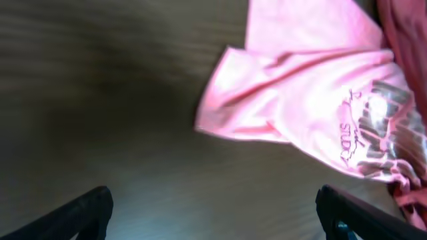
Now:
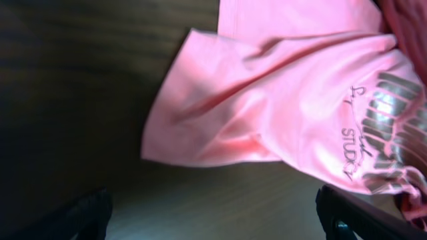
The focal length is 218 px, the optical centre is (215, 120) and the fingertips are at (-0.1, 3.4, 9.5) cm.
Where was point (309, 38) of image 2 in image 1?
[315, 53]
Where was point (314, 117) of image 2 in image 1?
[316, 112]
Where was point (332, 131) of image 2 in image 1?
[331, 125]
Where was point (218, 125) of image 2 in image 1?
[243, 112]
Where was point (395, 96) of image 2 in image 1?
[387, 100]
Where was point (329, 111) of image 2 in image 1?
[329, 109]
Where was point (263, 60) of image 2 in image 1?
[278, 69]
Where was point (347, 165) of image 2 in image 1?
[343, 152]
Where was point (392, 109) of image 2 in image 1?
[386, 111]
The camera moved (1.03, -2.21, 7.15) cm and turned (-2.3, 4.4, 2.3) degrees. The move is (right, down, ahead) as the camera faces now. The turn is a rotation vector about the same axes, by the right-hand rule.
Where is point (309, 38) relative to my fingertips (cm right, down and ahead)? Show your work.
Same point in image 1: (315, 53)
Lens distortion: small
Without the rotation = (315, 53) rotated by (2.3, -4.4, -2.3) degrees = (294, 42)
Disparity in x = 294 - 309 = -15 px
Pixels from centre = 294 - 215 = 79 px
Depth = (focal length · move right - pixels from centre · move ahead) / disparity = (218 · 1.03 - 79 · 7.15) / (-15) = (224.54 - 564.85) / (-15) = -340.31 / (-15) = 22.7 cm
Right of the camera ≈ 9.9 cm
Down from the camera ≈ -8.7 cm
Offset = (right, down, depth) - fingertips = (9.9, -8.7, 22.7) - (-0.1, 3.4, 9.5) = (10.0, -12.1, 13.2) cm
Would closing now pinch that exact spot? no
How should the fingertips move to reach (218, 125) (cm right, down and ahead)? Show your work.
Same point in image 1: (243, 112)
Lens distortion: small
Without the rotation = (243, 112) rotated by (2.3, -4.4, -2.3) degrees = (226, 103)
Disparity in y = 103 - 125 = -22 px
Pixels from centre = 103 - 120 = -17 px
Depth = (focal length · move down - pixels from centre · move ahead) / disparity = (218 · (-2.21) - (-17) · 7.15) / (-22) = (-481.78 - (-121.55)) / (-22) = -360.23 / (-22) = 16.4 cm
Right of the camera = (x - centre x) · depth / focal length = (218 - 215) · 16.4 / 218 = 0.2 cm
Down from the camera = (y - centre y) · depth / focal length = (125 - 120) · 16.4 / 218 = 0.4 cm
Offset = (right, down, depth) - fingertips = (0.2, 0.4, 16.4) - (-0.1, 3.4, 9.5) = (0.3, -3.0, 6.9) cm
Would closing now pinch that exact spot? no
